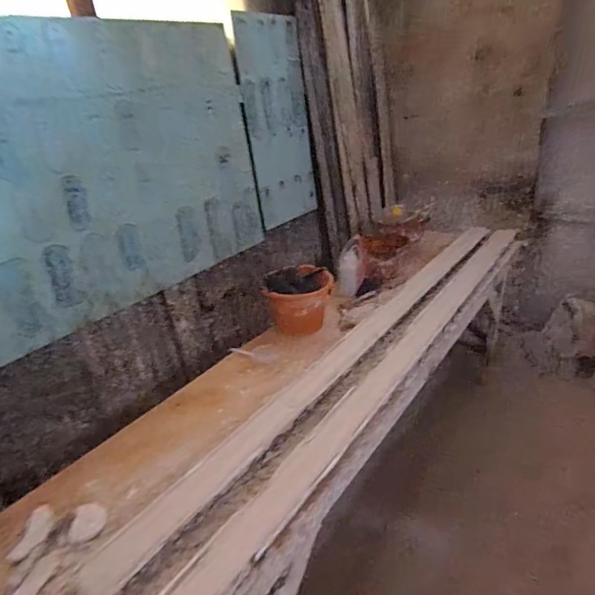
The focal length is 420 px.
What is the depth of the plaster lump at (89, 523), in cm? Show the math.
Edges: (86, 503), (86, 542)
Real size ~ 8.6 cm
Apparent size = 542 - 503 = 39 px
Distance = focal length * real size / apparent size = 420 * 8.6 / 39 = 92.6 cm
